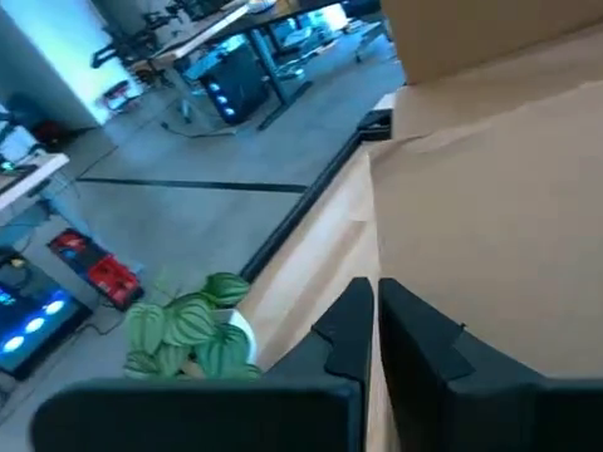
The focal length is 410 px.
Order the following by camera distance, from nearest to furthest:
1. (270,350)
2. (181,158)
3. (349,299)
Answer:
1. (349,299)
2. (270,350)
3. (181,158)

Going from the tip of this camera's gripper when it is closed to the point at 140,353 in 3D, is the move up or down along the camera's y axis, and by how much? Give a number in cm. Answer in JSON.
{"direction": "down", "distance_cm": 11.4}

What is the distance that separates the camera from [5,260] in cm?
214.4

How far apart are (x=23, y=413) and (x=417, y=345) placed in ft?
7.954

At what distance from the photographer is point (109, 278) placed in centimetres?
207.3

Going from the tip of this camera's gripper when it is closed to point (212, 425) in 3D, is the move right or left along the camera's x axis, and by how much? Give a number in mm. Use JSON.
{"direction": "left", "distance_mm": 28}

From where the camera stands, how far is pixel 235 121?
307.4 centimetres

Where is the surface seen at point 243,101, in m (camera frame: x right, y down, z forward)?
(-0.416, -0.910, 3.020)

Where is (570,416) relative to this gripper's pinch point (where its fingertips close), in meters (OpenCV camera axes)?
(0.002, -0.004, -0.076)

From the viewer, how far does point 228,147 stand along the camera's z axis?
284.7 cm

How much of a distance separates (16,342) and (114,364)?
61.5 centimetres

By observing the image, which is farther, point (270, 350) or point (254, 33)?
point (254, 33)

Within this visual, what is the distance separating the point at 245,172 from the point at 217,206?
0.277m

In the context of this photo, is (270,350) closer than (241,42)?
Yes

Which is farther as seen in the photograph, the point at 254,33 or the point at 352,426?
the point at 254,33

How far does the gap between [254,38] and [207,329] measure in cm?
261.5

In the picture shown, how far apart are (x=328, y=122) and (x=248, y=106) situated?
3.010 ft

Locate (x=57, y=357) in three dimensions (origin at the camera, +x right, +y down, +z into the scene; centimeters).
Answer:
(-121.4, 65.8, 213.6)

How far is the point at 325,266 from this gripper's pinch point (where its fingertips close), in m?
0.444

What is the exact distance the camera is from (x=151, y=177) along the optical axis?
121.54 inches

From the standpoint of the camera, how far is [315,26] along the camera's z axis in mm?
3251

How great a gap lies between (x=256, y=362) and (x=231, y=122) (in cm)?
278.8

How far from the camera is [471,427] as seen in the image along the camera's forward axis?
46 mm

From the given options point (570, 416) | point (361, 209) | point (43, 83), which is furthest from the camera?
point (43, 83)

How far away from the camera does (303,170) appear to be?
2.123 meters

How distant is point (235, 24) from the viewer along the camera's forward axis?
8.228 feet

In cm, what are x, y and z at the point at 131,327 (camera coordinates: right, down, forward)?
(-18.0, 10.8, 45.0)
